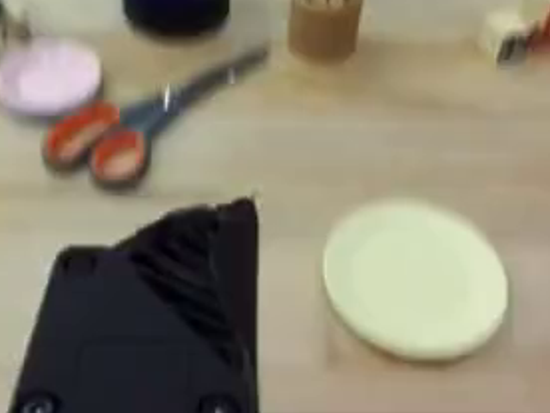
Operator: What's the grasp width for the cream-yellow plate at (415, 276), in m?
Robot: 0.115m.
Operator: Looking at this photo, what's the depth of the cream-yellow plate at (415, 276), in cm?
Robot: 45.7cm.
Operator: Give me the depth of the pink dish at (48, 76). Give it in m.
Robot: 0.572m.
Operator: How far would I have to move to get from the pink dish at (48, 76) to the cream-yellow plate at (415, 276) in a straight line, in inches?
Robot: 12.6in.
